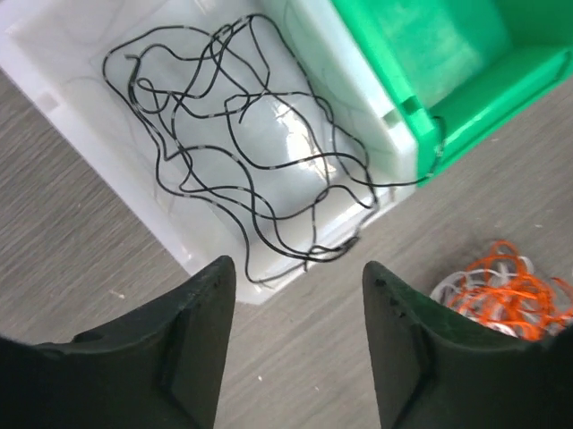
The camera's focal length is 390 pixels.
Is point x=390, y=390 further back in the scene than point x=106, y=97? nope
What depth does the camera see point x=562, y=304 at? Report lengths in metres. Roughly is fine. Just the number. 0.30
Depth check: which is nearer the camera, point x=549, y=125 or point x=442, y=349? point x=442, y=349
